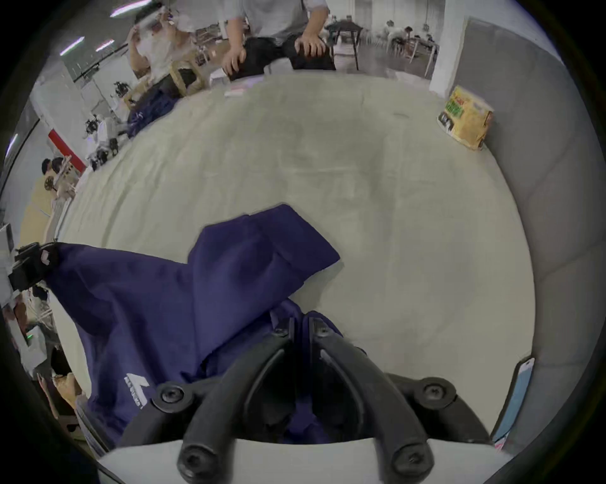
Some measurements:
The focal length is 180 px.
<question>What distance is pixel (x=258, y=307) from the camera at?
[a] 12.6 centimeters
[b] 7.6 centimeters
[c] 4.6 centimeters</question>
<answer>a</answer>
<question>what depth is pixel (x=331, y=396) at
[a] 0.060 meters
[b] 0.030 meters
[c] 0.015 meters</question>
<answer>a</answer>
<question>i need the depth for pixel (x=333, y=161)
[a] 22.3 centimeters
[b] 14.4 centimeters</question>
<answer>a</answer>
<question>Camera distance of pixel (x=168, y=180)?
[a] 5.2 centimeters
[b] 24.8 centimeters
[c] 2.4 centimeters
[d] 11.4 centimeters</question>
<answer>b</answer>
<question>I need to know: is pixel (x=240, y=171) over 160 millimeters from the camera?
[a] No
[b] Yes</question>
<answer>b</answer>
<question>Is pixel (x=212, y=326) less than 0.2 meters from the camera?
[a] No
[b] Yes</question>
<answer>b</answer>
